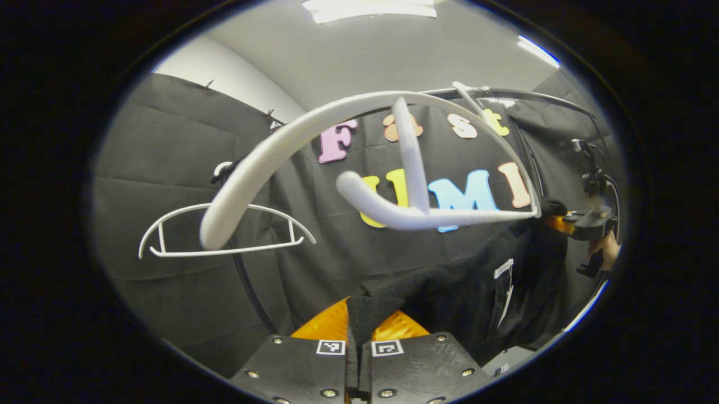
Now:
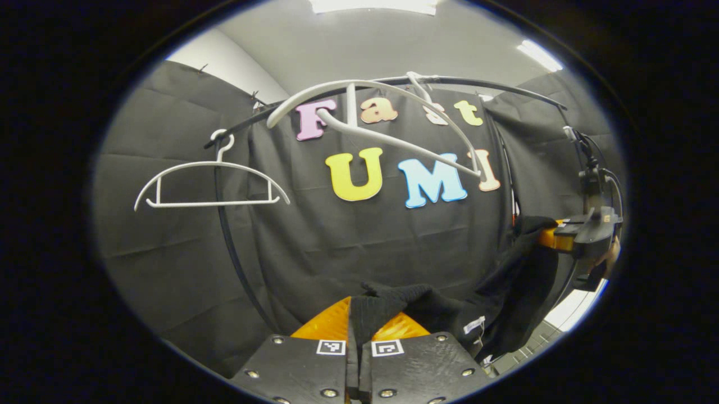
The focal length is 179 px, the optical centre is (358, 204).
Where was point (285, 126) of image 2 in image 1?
[306, 148]
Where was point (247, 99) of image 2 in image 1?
[263, 118]
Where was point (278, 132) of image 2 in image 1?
[299, 154]
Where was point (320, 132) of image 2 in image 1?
[343, 153]
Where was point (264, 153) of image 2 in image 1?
[285, 177]
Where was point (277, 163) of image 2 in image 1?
[300, 188]
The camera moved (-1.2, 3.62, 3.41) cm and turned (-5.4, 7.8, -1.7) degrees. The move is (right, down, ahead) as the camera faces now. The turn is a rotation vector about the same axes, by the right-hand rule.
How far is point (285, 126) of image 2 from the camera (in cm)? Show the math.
Same point in image 1: (306, 148)
Lens distortion: too large to triangulate
Depth ≈ 98.7 cm
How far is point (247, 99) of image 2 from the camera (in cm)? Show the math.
Same point in image 1: (263, 118)
Lens distortion: too large to triangulate
Depth ≈ 99.2 cm
